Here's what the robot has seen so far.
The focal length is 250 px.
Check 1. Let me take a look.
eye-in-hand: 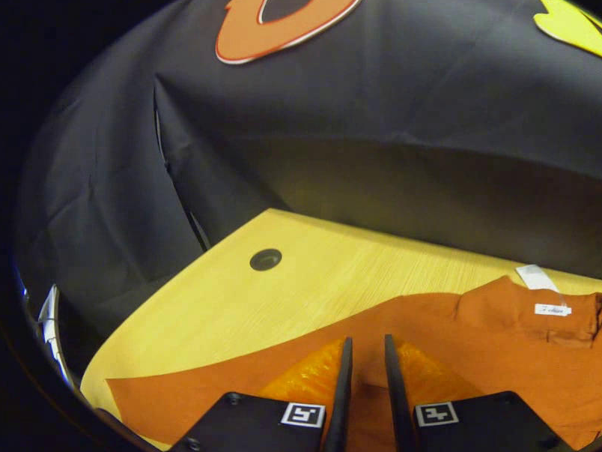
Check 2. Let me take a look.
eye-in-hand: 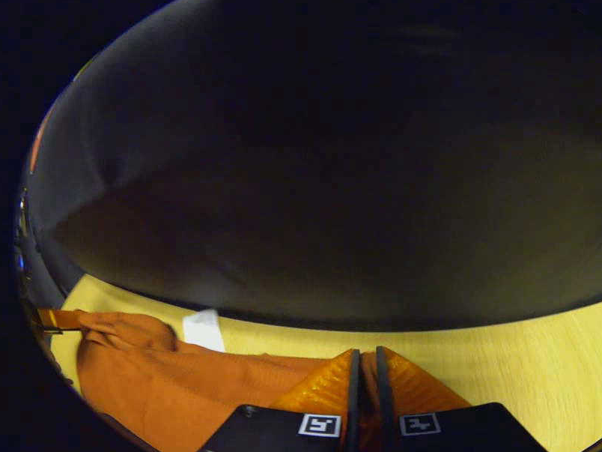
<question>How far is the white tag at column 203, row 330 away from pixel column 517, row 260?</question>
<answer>32.6 centimeters</answer>
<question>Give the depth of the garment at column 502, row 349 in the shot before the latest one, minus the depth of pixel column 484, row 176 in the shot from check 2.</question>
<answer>5.7 centimeters</answer>
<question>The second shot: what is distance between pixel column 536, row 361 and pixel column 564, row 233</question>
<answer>14.6 centimeters</answer>
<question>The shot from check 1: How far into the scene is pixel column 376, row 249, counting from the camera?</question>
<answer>34.5 centimeters</answer>
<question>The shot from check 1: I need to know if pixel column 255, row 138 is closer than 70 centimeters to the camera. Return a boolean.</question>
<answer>true</answer>
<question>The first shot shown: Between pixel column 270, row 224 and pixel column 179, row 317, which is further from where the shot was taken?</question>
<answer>pixel column 270, row 224</answer>
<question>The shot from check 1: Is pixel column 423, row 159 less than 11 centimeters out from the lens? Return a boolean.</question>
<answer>false</answer>
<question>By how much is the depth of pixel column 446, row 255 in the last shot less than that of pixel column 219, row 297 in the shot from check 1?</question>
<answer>21.9 centimeters</answer>
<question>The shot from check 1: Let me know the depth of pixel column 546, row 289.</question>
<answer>17.1 centimeters</answer>
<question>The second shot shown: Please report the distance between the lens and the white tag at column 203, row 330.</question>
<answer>25.7 centimeters</answer>
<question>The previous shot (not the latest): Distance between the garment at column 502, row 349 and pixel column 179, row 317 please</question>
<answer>40.8 centimeters</answer>
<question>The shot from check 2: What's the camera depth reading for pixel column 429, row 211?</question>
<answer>9.4 centimeters</answer>
